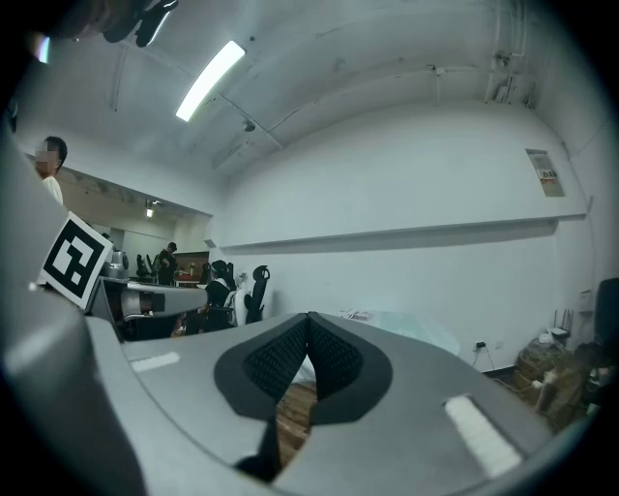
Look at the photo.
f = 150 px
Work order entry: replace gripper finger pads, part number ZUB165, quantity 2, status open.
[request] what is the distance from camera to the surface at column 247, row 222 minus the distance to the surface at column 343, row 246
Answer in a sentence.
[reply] The gap is 0.69 m.
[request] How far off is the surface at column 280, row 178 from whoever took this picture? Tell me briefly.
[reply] 1.97 m or so.
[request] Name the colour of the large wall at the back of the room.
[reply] White
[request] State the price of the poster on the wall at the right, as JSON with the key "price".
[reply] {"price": "cannot tell from the photo"}
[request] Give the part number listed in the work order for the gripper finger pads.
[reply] ZUB165
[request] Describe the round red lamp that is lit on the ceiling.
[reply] The lit ceiling lamp isn't round or red; it is a long, white strip light.
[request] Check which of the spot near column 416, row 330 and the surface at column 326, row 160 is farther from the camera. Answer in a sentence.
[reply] The surface at column 326, row 160 is further away.
